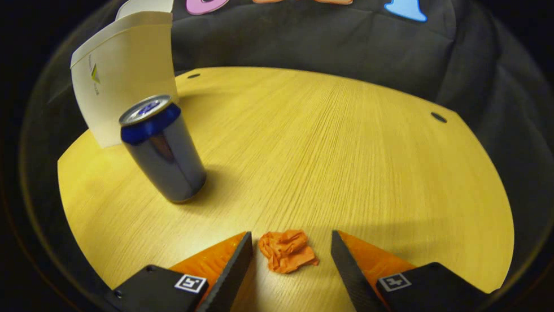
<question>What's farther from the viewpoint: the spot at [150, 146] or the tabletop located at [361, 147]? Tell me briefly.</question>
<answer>It would be the tabletop located at [361, 147].</answer>
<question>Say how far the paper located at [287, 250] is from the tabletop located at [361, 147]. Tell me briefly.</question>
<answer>That's roughly 19.9 centimeters.</answer>
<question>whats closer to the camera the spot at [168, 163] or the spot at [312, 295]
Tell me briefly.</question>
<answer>The spot at [312, 295] is closer to the camera.</answer>
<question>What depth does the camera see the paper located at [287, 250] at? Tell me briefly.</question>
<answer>Looks like 12.6 centimeters.</answer>
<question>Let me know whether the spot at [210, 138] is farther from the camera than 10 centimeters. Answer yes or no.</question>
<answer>Yes</answer>
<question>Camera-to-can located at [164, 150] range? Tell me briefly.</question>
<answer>Maybe 13.6 centimeters.</answer>
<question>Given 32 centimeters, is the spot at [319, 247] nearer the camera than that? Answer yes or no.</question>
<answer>Yes</answer>
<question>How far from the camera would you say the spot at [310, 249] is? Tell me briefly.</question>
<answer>It's about 13.0 centimeters away.</answer>
